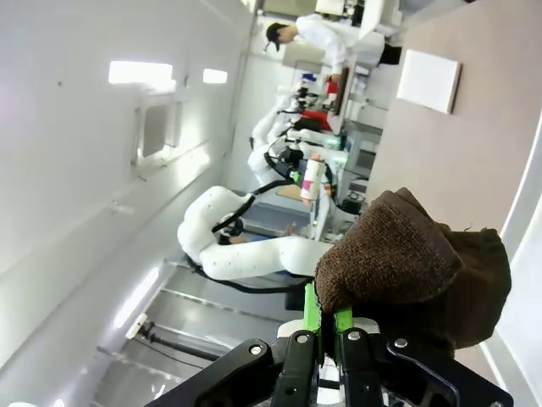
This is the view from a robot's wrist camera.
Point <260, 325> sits 3.777 m from the camera.
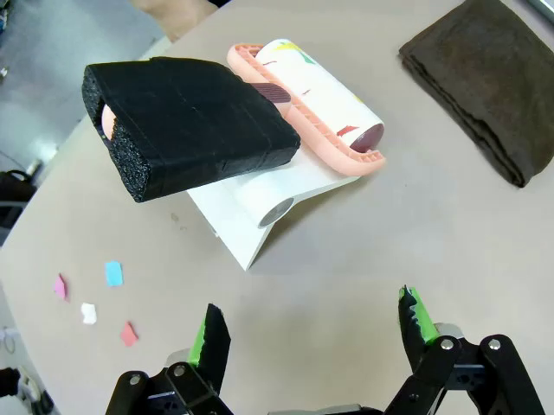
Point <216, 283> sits 0.252 m from the camera.
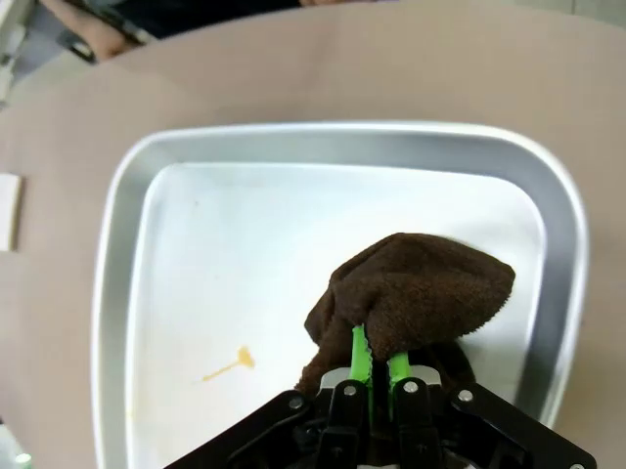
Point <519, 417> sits 0.078 m from the camera.
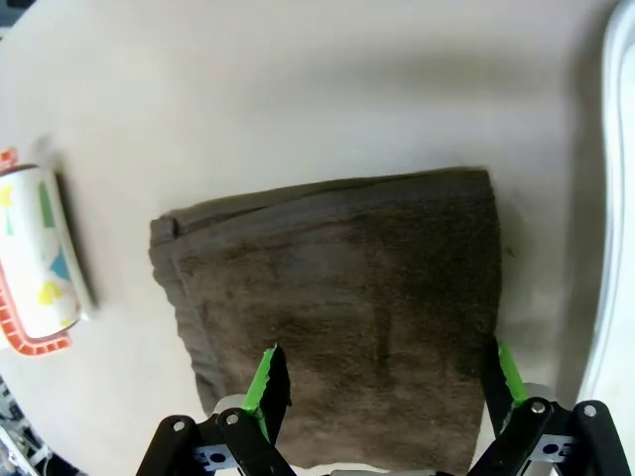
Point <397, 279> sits 0.138 m from the camera.
